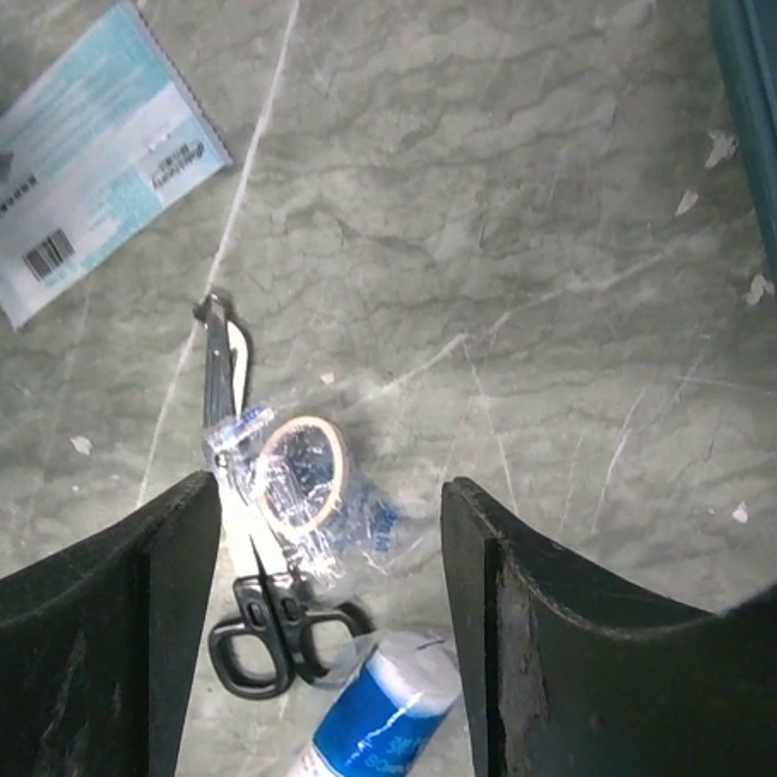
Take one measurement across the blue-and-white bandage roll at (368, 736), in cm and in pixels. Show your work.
Real size ≈ 3.2 cm
Edge pixels: (326, 711), (413, 763)
Size in the image = √((413 - 326)² + (763 - 711)²) = 101 px
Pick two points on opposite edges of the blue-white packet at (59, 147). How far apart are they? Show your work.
Real size ≈ 5.9 cm
Edge pixels: (21, 98), (129, 237)
Size in the image = √((129 - 21)² + (237 - 98)²) = 176 px
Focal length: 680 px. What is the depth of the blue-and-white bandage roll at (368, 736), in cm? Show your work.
Distance from the camera = focal length · real size / size in the image = 680 · 3.2 / 101 = 21.5 cm
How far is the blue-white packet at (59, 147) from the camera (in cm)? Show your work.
Distance from the camera = focal length · real size / size in the image = 680 · 5.9 / 176 = 22.8 cm
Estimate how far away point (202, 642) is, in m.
0.25
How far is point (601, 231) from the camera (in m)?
0.20
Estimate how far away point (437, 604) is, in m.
0.23
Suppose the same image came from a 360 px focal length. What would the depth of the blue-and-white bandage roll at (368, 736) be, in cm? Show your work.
Distance from the camera = focal length · real size / size in the image = 360 · 3.2 / 101 = 11.4 cm
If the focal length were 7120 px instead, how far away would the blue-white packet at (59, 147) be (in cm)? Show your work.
Distance from the camera = focal length · real size / size in the image = 7120 · 5.9 / 176 = 238.7 cm
